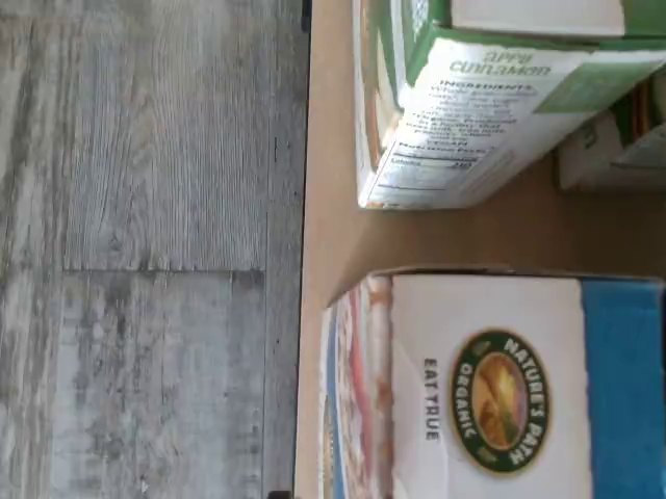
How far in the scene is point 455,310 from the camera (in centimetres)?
13.5

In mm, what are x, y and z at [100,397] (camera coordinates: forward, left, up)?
(404, 154, -87)

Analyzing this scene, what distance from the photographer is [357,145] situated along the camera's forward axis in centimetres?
33.0

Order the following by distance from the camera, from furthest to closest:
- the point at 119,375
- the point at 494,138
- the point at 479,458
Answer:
the point at 119,375 > the point at 494,138 > the point at 479,458

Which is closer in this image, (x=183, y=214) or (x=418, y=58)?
(x=418, y=58)

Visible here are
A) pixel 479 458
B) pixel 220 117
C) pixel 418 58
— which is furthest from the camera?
pixel 220 117

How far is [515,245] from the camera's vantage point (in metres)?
0.344

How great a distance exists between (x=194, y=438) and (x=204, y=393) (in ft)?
0.093

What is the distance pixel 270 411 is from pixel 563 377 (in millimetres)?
296

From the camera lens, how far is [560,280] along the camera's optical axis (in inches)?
5.46

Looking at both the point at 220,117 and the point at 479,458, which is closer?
the point at 479,458

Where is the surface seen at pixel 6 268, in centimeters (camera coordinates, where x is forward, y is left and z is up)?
(41.5, 22.0, -0.5)

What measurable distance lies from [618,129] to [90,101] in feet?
1.103

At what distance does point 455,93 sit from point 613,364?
0.084 m

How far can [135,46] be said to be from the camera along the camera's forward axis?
0.439 metres

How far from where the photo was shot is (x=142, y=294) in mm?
414

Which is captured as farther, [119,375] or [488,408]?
[119,375]

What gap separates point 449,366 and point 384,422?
0.059 feet

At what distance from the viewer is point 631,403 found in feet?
0.443

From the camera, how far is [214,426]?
0.403m

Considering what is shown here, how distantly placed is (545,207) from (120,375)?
0.282 m

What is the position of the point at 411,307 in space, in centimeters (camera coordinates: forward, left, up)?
(13.5, -1.5, -1.0)

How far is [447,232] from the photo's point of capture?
1.126ft
